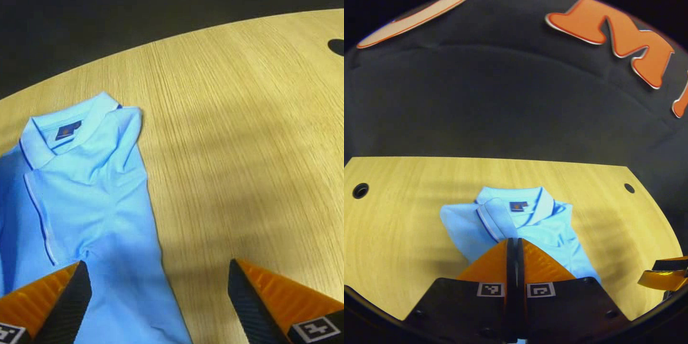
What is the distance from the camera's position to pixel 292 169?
0.25 m

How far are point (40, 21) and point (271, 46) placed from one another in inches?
14.66

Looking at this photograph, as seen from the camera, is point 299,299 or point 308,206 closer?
point 299,299

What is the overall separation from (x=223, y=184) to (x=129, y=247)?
0.12 m

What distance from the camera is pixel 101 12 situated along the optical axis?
0.34 meters

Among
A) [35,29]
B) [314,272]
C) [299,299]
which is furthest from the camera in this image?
[35,29]

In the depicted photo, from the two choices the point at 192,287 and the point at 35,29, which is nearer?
the point at 192,287

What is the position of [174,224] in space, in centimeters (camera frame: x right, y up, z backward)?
(0.3, -5.7, -25.5)

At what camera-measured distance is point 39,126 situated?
1.238 feet

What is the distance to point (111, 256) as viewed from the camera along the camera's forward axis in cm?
24.7

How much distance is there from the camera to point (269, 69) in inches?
13.09

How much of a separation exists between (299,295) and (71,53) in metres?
0.50

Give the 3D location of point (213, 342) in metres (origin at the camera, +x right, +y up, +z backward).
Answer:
(0.039, -0.168, -0.187)

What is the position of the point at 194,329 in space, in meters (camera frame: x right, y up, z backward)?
(0.023, -0.157, -0.197)

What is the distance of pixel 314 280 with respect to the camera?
19.4 centimetres

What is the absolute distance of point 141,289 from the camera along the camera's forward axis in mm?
224

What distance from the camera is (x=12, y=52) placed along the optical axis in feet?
1.23

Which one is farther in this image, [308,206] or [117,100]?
[117,100]

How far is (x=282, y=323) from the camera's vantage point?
81 millimetres

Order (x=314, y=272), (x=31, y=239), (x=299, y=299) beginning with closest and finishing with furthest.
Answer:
(x=299, y=299), (x=314, y=272), (x=31, y=239)

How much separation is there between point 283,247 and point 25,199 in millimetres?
306

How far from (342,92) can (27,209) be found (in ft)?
1.44

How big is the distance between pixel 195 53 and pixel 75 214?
1.054ft
